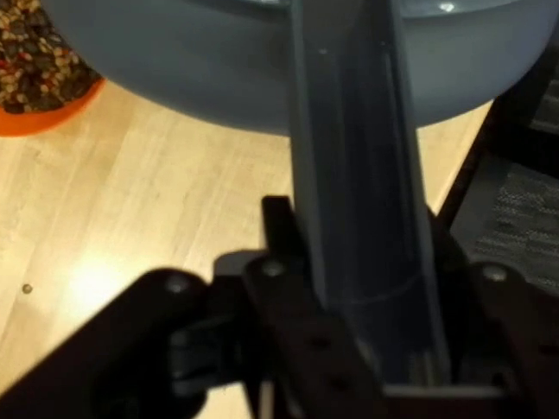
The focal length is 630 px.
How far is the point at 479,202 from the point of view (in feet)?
4.528

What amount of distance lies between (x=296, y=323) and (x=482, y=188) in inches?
52.76

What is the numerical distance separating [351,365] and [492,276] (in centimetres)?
4.9

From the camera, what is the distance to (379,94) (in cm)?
15.4

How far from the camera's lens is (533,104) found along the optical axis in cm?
134.9

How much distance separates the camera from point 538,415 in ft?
0.280

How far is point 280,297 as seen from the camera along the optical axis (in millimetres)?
117

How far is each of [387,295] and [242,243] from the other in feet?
0.804

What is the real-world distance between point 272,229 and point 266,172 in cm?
22.5

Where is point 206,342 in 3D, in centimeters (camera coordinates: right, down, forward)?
(-1.3, 2.4, 11.6)

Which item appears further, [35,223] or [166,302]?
[35,223]

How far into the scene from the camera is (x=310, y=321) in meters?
0.103

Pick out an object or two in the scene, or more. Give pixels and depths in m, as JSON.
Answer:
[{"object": "handle", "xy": [356, 189], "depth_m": 0.150}]

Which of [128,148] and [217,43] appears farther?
[128,148]

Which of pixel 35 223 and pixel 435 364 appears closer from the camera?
pixel 435 364

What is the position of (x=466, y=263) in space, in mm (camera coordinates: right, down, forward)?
(39, 11, 136)

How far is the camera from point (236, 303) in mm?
123

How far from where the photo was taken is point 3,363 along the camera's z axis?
1.283 feet
